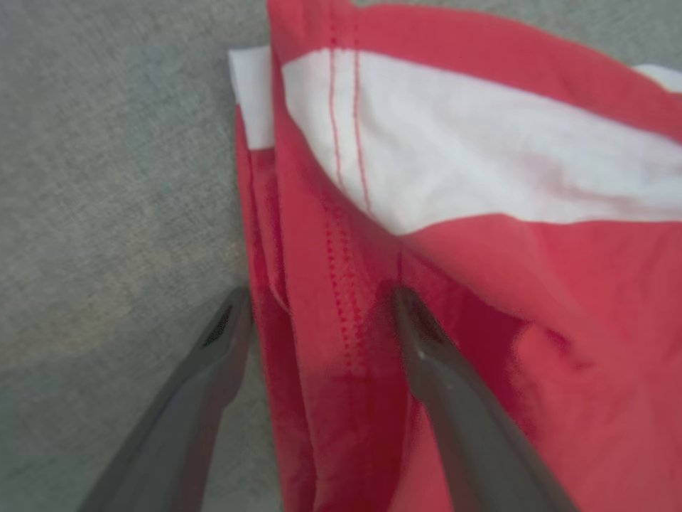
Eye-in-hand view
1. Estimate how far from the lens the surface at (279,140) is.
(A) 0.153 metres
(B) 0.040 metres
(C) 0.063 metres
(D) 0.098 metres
(D) 0.098 metres
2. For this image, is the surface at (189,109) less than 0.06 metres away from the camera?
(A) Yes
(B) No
(B) No
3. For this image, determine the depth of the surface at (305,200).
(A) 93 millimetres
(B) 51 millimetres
(A) 93 millimetres
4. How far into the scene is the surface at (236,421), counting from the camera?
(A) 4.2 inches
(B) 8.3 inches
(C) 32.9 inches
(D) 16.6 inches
(A) 4.2 inches
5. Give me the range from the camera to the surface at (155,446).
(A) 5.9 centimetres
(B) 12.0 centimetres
(A) 5.9 centimetres
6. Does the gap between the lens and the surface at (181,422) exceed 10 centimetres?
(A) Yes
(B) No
(B) No
